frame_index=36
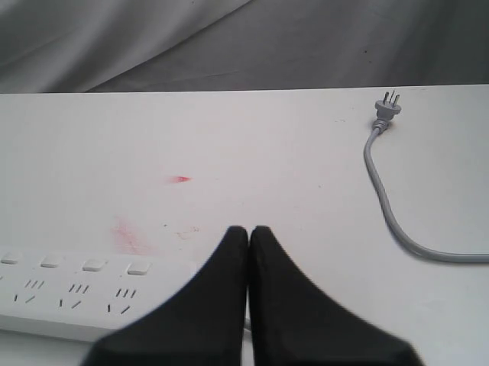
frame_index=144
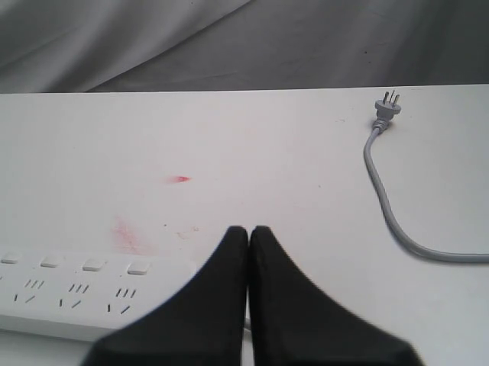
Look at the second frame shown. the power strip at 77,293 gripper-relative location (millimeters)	left by 134, down by 130 and forward by 153
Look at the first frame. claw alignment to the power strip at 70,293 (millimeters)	left by 141 and down by 131
